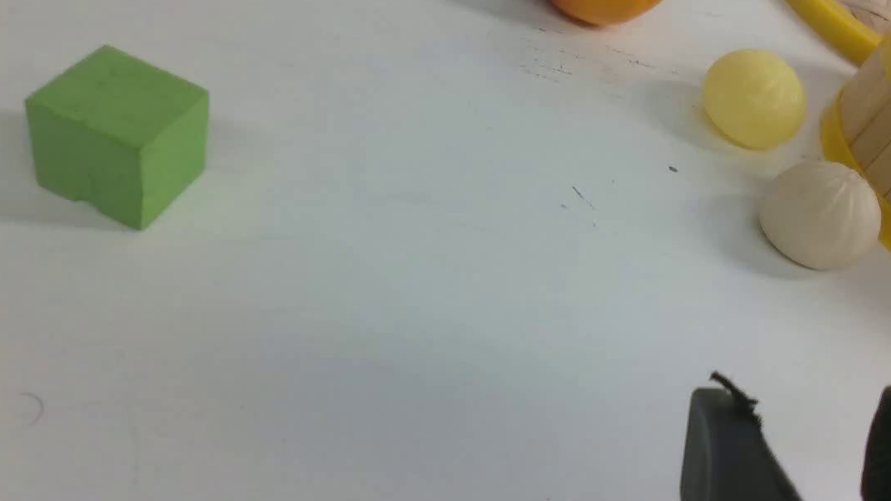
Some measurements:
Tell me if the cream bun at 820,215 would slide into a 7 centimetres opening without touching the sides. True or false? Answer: true
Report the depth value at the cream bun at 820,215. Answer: It's about 316 millimetres away.
